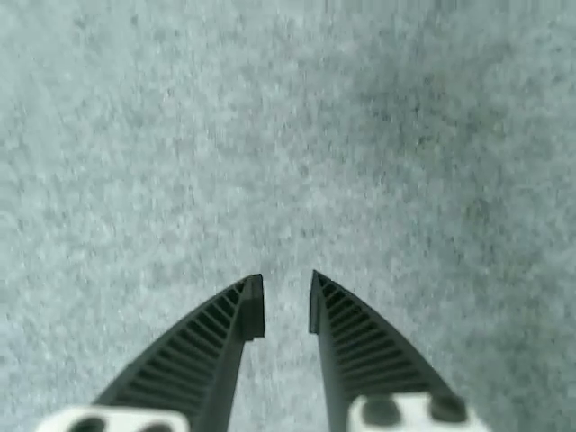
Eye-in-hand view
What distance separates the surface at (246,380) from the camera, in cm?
Roughly 25.9 centimeters.
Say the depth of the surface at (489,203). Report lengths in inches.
I'd say 9.3 inches.
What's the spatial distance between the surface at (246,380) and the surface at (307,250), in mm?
Looks like 92 millimeters.
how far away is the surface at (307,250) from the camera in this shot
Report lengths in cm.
Its depth is about 24.9 centimeters.
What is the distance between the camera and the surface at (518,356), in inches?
Looks like 9.4 inches.
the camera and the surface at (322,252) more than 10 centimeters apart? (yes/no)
Yes.
